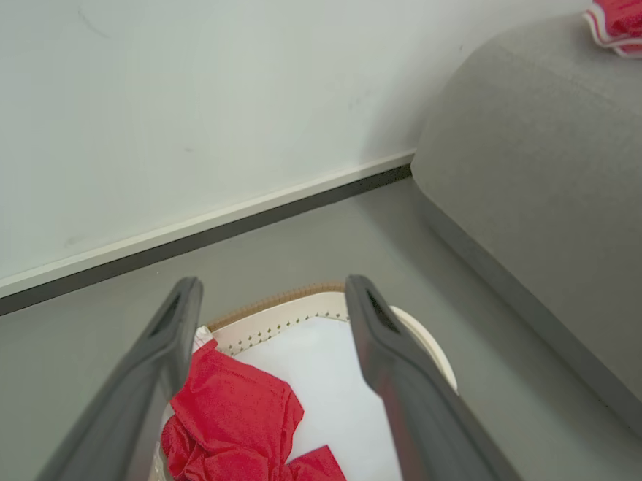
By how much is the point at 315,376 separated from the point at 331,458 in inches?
3.34

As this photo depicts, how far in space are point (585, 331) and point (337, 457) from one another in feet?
1.076

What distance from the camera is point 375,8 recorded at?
1.694 feet

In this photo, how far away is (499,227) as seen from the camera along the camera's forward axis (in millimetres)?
515

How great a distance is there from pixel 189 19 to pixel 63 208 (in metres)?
0.301

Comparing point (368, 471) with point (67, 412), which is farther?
point (67, 412)

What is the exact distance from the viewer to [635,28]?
389 millimetres

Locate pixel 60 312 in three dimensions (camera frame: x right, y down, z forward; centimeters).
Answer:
(-42.0, 11.6, 51.5)

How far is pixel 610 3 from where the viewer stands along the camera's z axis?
418 mm

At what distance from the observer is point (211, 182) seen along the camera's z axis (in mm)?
561

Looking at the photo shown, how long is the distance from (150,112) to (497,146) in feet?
1.450

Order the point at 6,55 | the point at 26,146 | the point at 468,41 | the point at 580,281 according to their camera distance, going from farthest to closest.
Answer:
1. the point at 468,41
2. the point at 580,281
3. the point at 26,146
4. the point at 6,55

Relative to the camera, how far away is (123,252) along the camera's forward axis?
541 millimetres

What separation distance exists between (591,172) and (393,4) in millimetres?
338

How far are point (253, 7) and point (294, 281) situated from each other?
392 mm

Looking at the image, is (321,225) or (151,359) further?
(321,225)

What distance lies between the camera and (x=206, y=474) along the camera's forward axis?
295mm

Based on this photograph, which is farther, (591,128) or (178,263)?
(178,263)

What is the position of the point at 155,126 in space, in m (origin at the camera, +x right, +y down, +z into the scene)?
(-0.219, -0.153, 0.453)

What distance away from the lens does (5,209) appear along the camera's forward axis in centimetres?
41.0

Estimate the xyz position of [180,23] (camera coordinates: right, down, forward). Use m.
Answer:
(-0.159, -0.249, 0.394)

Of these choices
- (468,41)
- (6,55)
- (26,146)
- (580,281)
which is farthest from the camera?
(468,41)

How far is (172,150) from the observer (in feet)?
1.603
